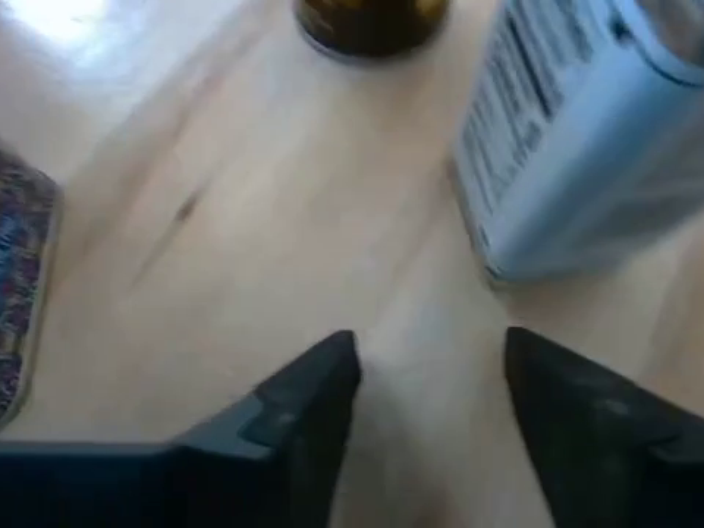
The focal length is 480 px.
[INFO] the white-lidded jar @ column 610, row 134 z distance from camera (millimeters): 59
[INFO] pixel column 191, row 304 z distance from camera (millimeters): 112
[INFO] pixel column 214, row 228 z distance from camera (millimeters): 118
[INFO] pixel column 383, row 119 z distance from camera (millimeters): 130
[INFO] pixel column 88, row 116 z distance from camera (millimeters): 128
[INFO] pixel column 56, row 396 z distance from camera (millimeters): 106
